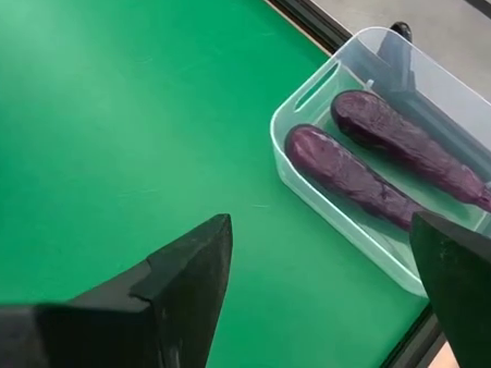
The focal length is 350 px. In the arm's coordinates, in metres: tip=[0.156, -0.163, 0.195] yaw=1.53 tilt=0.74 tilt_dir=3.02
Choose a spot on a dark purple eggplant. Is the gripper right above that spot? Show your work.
Dark purple eggplant: at (368, 121)
Spot straight below the gripper: (277, 281)
Gap right in the image: about 0.073 m
Gap up in the image: about 0.127 m
Image right, in the arm's axes = (cos(yaw), sin(yaw)) = (cos(1.53), sin(1.53)) = (0.041, 0.999)
Image up, in the arm's axes = (-sin(yaw), cos(yaw)) = (-0.999, 0.041)
Move = gap right * image right + gap up * image up = 0.073 * (0.041, 0.999) + 0.127 * (-0.999, 0.041) = (-0.124, 0.078) m
Target = tip + move = (0.156, -0.163) + (-0.124, 0.078) = (0.032, -0.085) m
Distance to move = sqrt((-0.124)^2 + 0.078^2) = 0.146 m
Lined up (within 0.02 m)? 0.146 >= 0.02, so no
